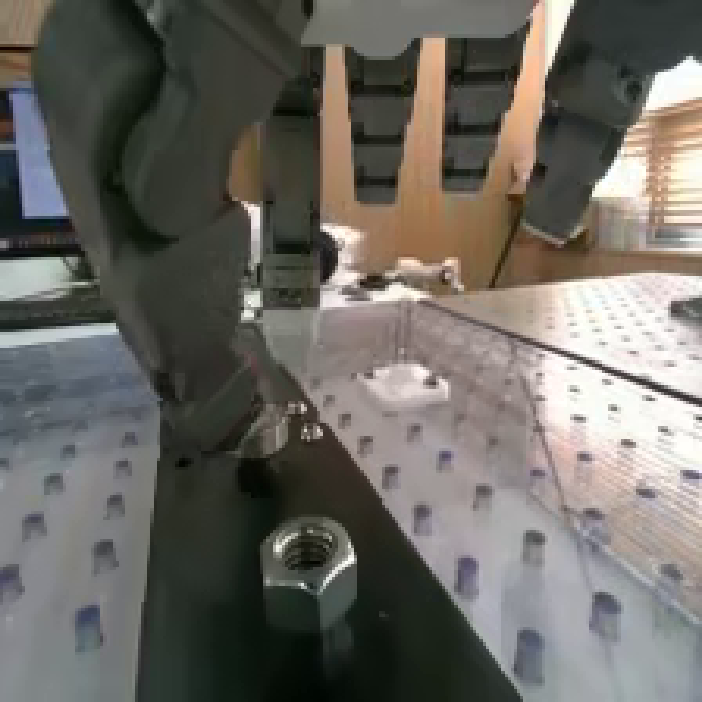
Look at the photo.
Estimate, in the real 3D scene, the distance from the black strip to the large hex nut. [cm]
2.5cm

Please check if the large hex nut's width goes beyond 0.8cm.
yep

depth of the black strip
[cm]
9.3cm

